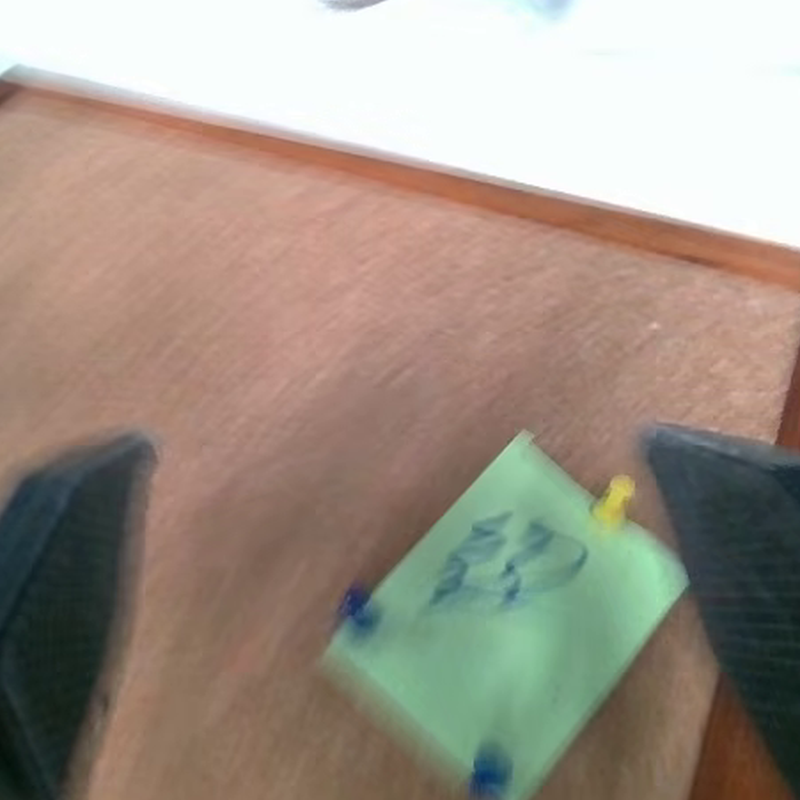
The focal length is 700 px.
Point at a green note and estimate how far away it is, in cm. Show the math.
Location: (522, 607)
Edge pixels: (415, 545), (602, 699)
Size in pixels = √((602 − 415)² + (699 − 545)²) = 242 px
True size ≈ 5.3 cm
Distance = focal length × true size ÷ size in pixels = 700 × 5.3 ÷ 242 = 15.3 cm
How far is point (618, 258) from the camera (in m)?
0.24
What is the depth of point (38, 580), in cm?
6.6
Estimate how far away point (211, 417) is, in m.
0.21
